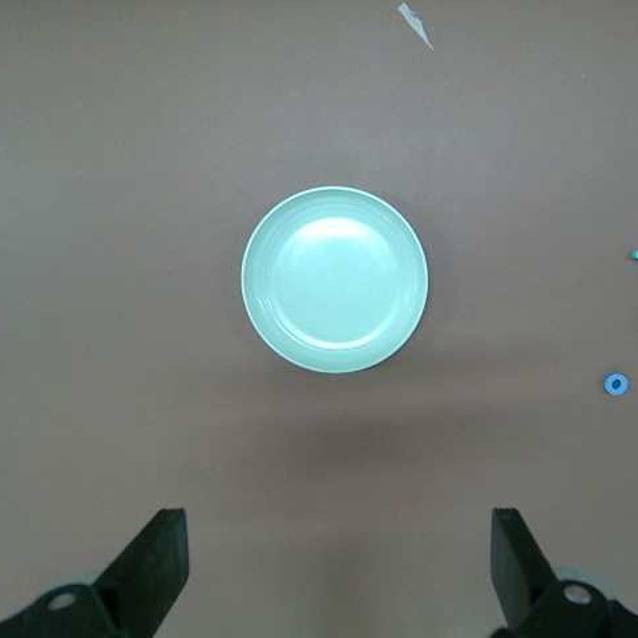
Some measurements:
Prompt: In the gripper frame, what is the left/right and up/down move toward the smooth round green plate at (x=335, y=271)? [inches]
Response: 1.3in to the left, then 3.3in up

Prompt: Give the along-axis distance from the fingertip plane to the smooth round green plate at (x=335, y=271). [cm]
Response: 40.9cm

